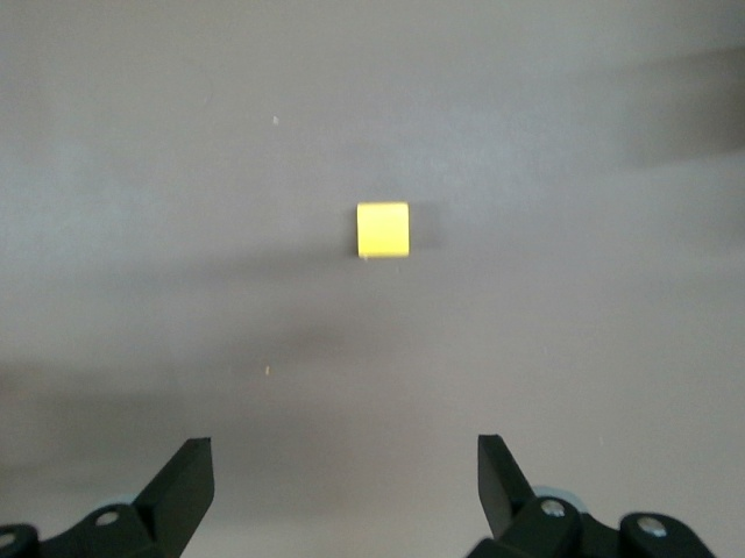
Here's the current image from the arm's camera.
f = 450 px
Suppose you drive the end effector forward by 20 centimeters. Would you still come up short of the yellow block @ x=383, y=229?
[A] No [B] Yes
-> B
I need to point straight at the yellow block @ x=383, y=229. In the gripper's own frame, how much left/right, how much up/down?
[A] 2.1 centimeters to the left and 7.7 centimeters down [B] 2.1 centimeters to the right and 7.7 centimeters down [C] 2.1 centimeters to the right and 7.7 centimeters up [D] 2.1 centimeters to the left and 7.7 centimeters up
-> C
